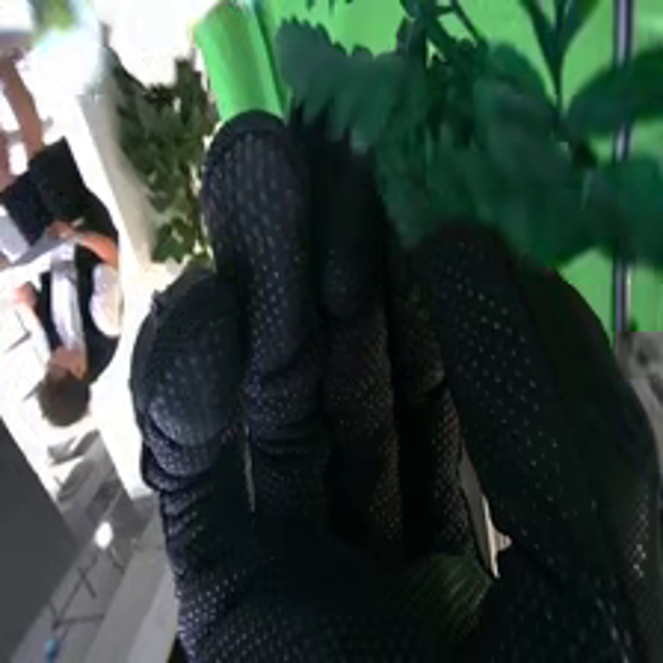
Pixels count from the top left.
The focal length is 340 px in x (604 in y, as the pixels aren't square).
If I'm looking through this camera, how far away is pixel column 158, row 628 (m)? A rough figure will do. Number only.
3.04
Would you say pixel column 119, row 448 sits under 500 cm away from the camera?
yep
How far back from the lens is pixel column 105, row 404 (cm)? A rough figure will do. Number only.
345
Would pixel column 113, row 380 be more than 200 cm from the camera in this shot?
yep
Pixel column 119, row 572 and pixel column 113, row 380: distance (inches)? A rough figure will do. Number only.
47
